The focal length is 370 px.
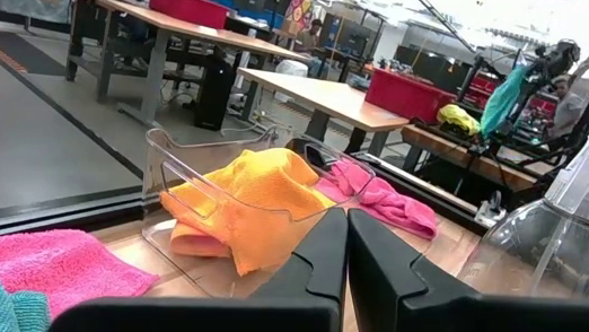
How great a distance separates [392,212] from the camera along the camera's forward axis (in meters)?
0.63

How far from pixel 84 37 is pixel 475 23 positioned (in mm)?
4343

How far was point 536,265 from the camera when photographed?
219 mm

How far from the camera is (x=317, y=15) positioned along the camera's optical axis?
4750 millimetres

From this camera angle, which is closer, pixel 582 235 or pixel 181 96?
pixel 582 235

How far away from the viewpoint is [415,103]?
207.7 centimetres

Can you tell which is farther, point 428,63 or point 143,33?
point 428,63

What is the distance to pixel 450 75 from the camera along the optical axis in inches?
163.48

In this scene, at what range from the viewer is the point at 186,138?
3.12 metres

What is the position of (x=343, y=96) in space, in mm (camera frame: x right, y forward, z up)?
(291, 2136, 408)

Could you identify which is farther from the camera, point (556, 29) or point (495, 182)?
point (556, 29)

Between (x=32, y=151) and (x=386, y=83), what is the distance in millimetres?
2114

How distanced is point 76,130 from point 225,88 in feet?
4.34

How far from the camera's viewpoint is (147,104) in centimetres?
302.2

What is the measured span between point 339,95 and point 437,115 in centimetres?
59.7

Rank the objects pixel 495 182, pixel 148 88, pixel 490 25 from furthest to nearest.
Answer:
1. pixel 490 25
2. pixel 148 88
3. pixel 495 182

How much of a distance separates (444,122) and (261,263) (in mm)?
1983

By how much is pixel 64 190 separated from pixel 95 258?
6.232 feet

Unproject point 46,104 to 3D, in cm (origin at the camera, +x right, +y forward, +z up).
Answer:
(-187.3, 286.1, 46.7)

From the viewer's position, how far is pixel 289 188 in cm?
36.5

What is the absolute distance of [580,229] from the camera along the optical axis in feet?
0.71

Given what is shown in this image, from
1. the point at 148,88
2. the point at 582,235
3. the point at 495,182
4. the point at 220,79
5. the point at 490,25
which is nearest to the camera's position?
the point at 582,235

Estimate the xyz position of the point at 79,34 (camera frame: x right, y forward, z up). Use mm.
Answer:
(-1930, 3376, 1185)
